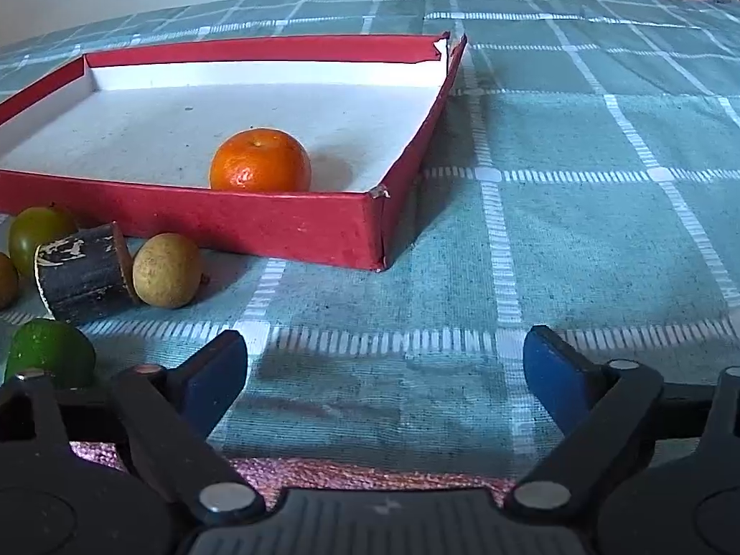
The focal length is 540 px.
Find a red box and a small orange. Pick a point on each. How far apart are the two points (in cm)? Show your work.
Red box: at (86, 138), depth ≈ 32.6 cm
Small orange: at (261, 158), depth ≈ 21.7 cm
Gap in the image plane ≈ 15.6 cm
Depth gap = 32.6 − 21.7 = 10.9 cm
Straight-line distance = √(gap in the image plane² + depth gap²) = √(15.6² + 10.9²) = 19.0 cm
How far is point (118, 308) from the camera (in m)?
0.182
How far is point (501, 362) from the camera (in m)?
0.162
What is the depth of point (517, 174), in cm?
25.7
